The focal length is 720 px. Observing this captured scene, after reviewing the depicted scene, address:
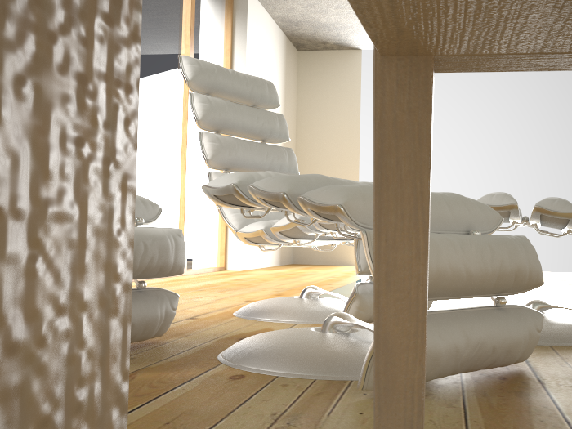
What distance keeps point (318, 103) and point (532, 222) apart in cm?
632

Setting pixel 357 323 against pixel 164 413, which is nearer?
pixel 164 413

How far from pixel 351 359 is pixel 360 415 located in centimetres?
34

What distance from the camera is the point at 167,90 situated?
4963mm

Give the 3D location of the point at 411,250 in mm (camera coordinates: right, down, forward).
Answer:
(74, 21, 427)

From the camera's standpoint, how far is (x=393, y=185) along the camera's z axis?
0.43 meters

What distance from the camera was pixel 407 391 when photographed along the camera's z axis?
43 cm

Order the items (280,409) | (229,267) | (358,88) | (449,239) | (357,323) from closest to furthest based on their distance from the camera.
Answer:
(280,409) → (449,239) → (357,323) → (229,267) → (358,88)

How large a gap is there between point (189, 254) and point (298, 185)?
13.2 ft

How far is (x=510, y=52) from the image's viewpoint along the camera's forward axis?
405 mm

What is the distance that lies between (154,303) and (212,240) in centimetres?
412

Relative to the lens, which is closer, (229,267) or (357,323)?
(357,323)

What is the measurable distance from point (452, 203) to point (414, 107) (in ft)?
3.94

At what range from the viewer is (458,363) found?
1380 mm

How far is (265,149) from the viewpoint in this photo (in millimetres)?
2891

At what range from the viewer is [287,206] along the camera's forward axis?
148cm

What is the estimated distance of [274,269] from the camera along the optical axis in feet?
22.0

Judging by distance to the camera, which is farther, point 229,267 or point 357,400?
point 229,267

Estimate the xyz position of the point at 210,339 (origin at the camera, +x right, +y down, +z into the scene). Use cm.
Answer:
(-21, 34, 199)

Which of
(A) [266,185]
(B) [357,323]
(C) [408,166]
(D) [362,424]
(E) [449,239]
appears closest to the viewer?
(C) [408,166]

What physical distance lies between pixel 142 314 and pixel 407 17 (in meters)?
1.51

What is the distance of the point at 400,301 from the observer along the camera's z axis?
0.43m

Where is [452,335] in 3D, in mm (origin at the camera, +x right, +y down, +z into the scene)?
(315, 229, 1363)
